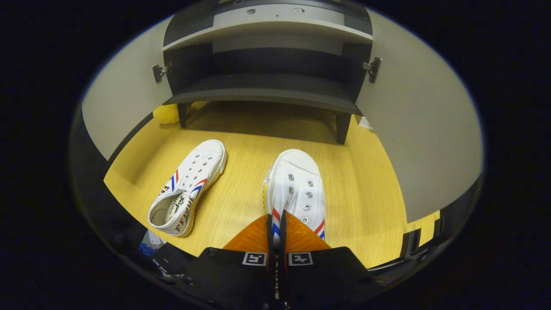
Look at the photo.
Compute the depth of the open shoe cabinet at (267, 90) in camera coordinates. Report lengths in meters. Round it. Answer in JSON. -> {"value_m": 0.24}
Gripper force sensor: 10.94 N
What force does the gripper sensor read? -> The gripper force sensor reads 10.94 N.
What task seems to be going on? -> Putting shoes away in a cabinet
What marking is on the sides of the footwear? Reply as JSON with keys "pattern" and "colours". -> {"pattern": "stripes", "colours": ["red", "blue"]}
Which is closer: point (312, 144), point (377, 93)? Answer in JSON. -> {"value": "point (377, 93)"}
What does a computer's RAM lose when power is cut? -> Its stored data
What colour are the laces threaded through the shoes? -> There are no laces in them.
